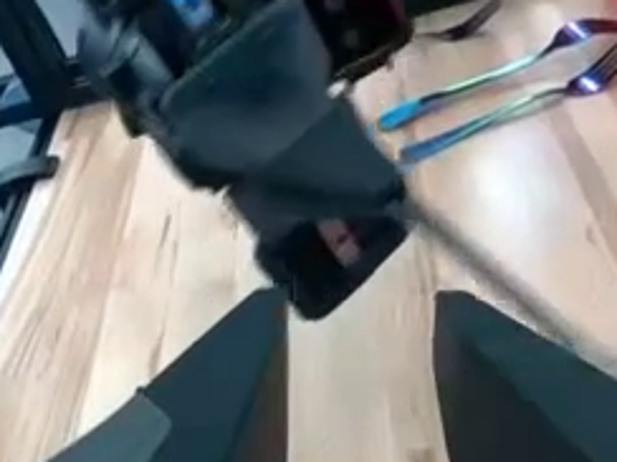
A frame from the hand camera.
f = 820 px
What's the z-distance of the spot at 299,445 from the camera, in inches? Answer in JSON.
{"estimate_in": 16.4}

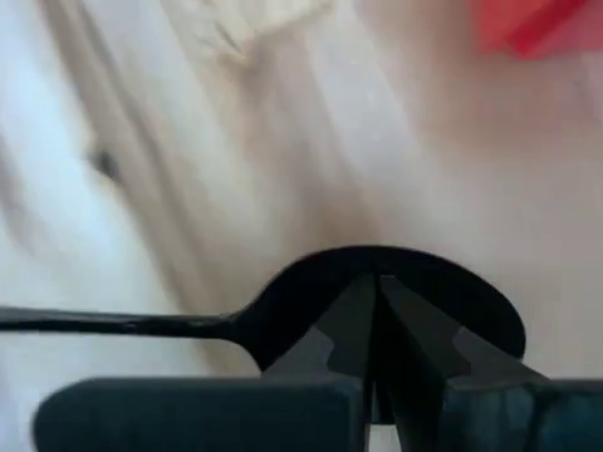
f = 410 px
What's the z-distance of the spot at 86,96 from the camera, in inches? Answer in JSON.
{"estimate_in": 4.4}

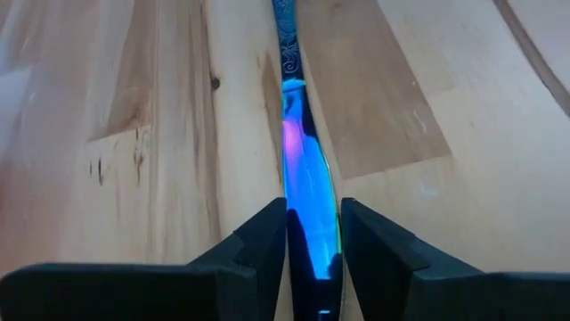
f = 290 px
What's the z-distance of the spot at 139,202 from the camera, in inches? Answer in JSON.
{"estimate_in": 4.7}

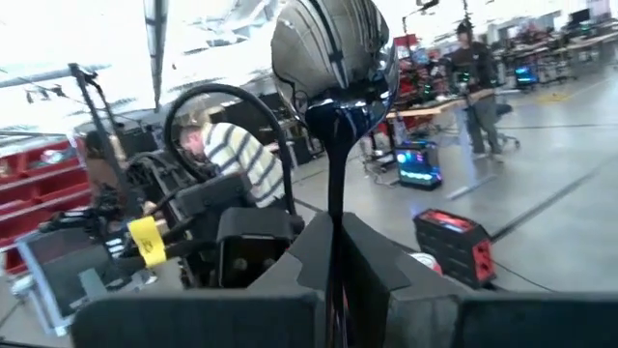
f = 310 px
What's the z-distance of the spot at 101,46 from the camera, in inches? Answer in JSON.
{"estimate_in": 128.7}

